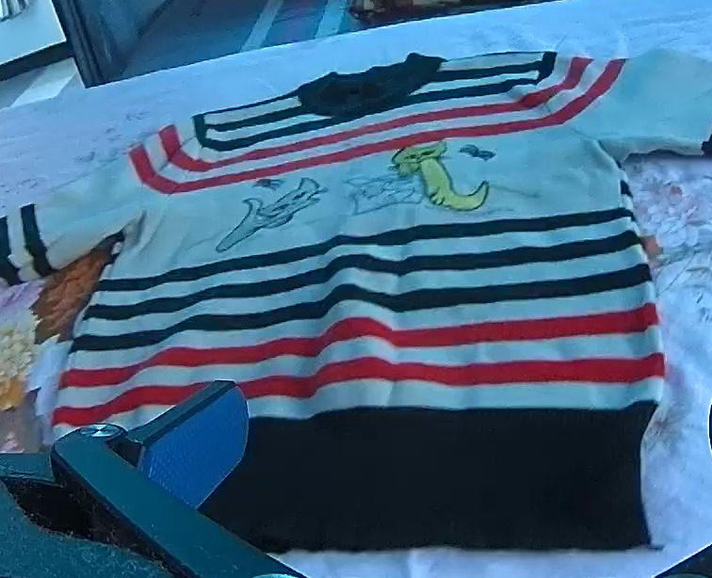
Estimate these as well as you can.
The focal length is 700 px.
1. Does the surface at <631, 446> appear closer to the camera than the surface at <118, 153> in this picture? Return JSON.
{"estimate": true}
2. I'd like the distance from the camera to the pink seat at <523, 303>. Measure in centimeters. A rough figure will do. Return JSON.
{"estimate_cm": null}
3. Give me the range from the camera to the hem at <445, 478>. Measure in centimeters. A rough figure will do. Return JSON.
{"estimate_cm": 37}
